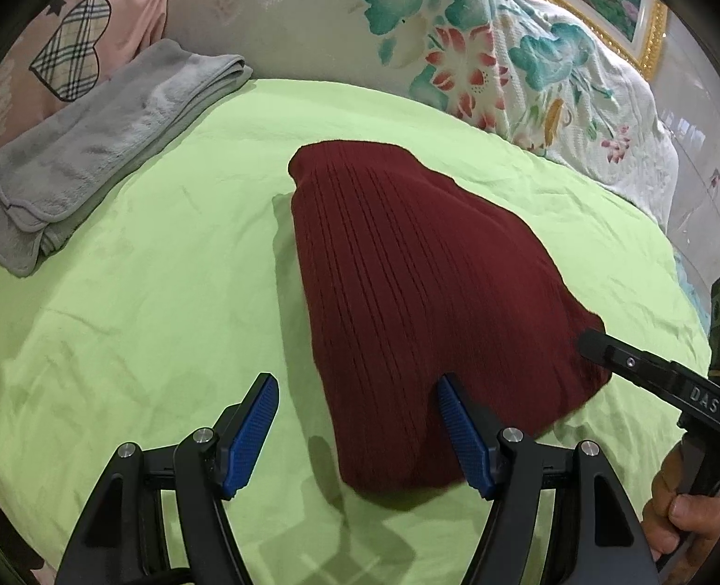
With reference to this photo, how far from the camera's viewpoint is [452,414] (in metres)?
0.10

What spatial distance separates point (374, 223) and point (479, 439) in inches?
4.64

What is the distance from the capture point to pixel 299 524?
0.362 feet

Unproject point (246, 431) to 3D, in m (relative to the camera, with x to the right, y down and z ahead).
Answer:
(-0.035, 0.043, 0.077)

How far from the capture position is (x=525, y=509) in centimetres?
4.3

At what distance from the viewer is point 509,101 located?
43.3 cm

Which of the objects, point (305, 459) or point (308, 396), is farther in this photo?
point (308, 396)

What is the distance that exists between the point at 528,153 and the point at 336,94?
0.41 metres

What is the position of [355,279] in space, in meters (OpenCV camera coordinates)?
(-0.002, -0.006, 0.138)

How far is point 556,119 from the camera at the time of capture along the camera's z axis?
44.6 centimetres

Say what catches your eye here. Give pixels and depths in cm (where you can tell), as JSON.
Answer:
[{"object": "dark red ribbed knit garment", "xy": [423, 288], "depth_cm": 13.6}, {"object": "floral white quilt", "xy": [525, 69]}, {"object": "lime green bed sheet", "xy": [143, 288], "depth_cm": 17.2}, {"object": "folded grey towel", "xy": [101, 143]}]

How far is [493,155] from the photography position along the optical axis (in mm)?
422

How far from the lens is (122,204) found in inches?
8.15

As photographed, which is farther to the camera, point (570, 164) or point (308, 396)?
point (570, 164)

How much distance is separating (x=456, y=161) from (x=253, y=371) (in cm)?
38.2

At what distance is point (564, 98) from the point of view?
1.346ft

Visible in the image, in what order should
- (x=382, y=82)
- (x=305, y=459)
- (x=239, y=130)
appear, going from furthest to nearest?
(x=382, y=82), (x=239, y=130), (x=305, y=459)

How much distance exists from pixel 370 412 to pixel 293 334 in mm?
84
